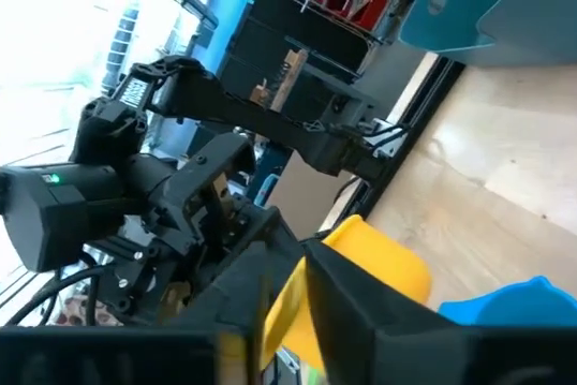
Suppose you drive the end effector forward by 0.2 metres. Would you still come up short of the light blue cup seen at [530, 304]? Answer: Nope.
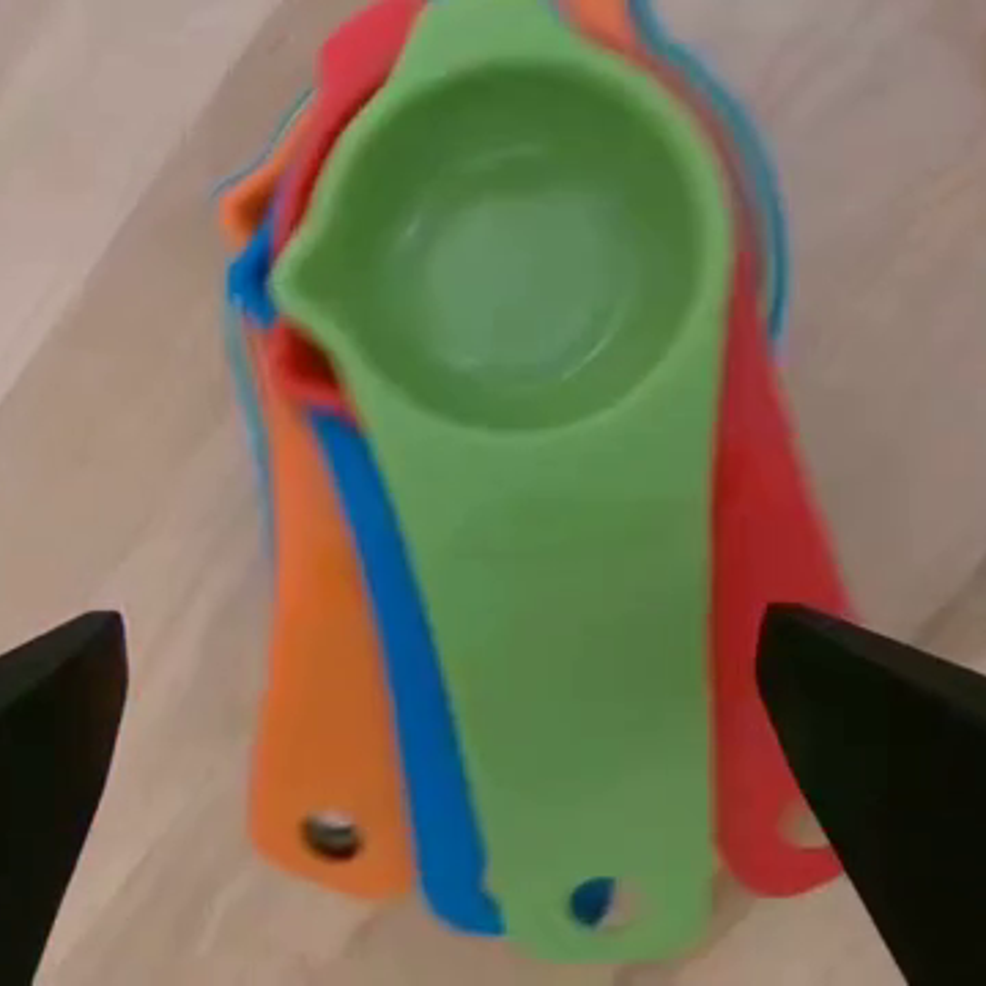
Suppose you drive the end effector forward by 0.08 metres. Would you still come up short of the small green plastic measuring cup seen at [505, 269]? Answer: Nope.
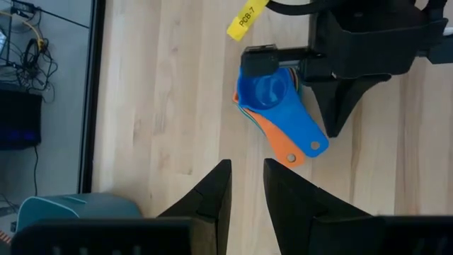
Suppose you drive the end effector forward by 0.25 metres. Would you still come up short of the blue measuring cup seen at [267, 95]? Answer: Nope.
